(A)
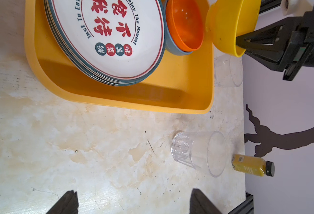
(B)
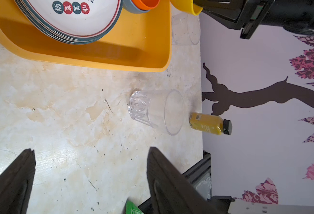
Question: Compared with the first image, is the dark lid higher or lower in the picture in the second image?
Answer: higher

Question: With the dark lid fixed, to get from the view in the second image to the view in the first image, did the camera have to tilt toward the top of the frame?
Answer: yes

